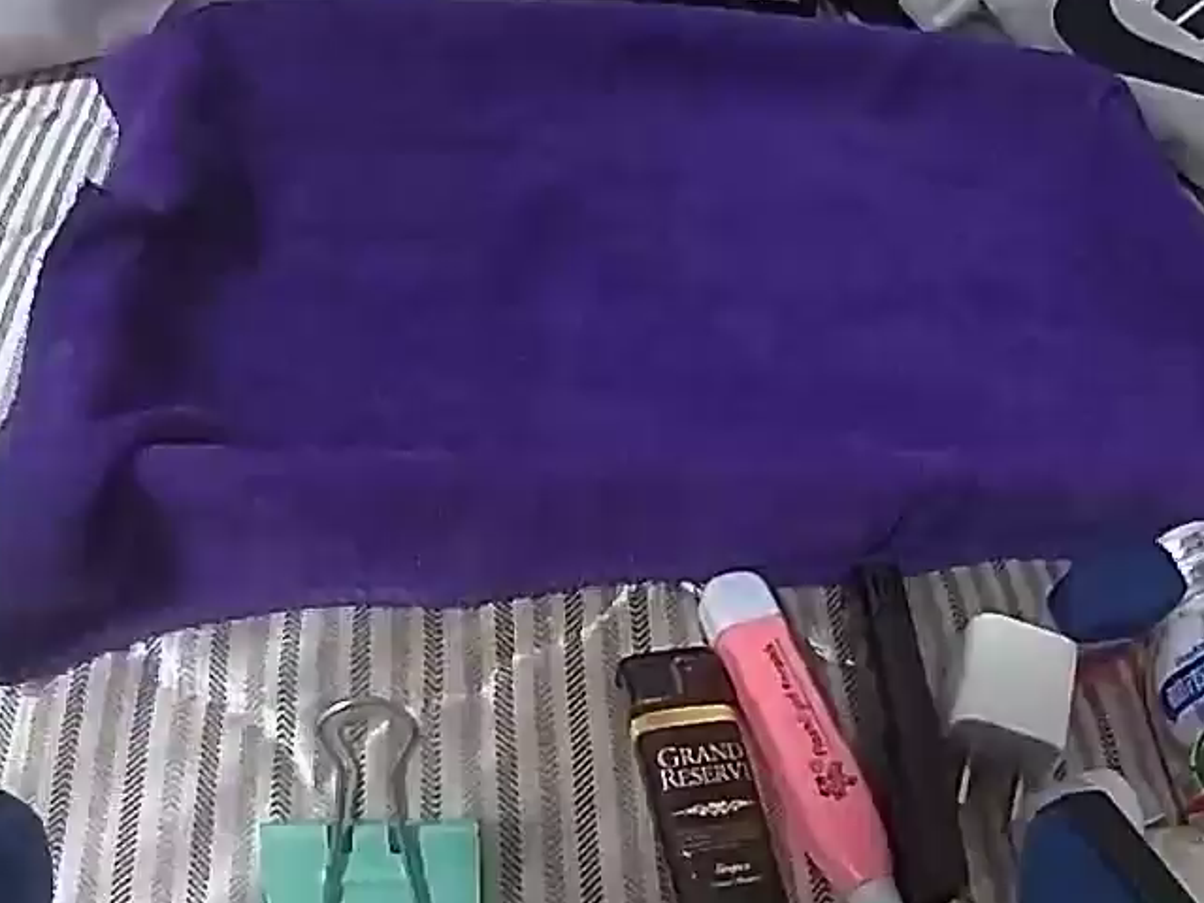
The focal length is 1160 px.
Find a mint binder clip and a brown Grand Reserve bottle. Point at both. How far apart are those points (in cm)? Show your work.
Mint binder clip: pixel (370, 858), depth ≈ 20.5 cm
Brown Grand Reserve bottle: pixel (732, 828), depth ≈ 22.0 cm
Offset in the image plane ≈ 7.0 cm
Depth offset = 22.0 - 20.5 = 1.5 cm
Distance = √(offset in the image plane² + depth offset²) = √(7.0² + 1.5²) = 7.2 cm
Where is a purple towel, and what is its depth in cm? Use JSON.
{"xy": [650, 293], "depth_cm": 32.6}
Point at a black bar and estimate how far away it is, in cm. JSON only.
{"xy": [914, 741], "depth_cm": 22.5}
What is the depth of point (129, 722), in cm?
23.5
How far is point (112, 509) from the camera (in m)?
0.23
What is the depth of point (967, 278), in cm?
34.4
